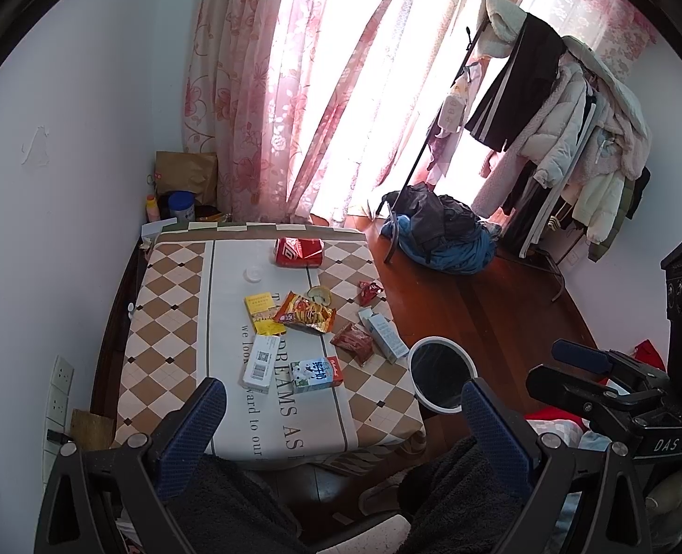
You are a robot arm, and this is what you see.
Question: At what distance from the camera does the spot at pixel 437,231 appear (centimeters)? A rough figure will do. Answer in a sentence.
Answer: The spot at pixel 437,231 lies at roughly 130 cm from the camera.

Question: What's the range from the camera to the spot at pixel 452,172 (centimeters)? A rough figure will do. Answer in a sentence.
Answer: The range from the camera to the spot at pixel 452,172 is 149 cm.

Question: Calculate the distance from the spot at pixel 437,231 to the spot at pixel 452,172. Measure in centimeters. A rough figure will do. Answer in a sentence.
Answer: The Euclidean distance from the spot at pixel 437,231 to the spot at pixel 452,172 measures 47 cm.

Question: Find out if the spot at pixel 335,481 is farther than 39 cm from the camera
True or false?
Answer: True.

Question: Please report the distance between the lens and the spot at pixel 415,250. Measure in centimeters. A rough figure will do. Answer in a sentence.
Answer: From where the picture was taken, the spot at pixel 415,250 is about 138 cm away.

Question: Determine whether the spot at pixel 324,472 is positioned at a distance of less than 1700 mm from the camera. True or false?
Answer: True.

